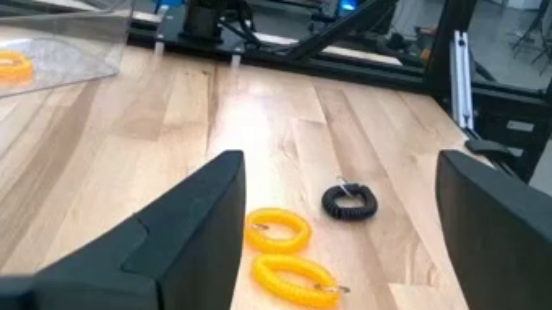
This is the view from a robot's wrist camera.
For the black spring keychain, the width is 4.6 cm.
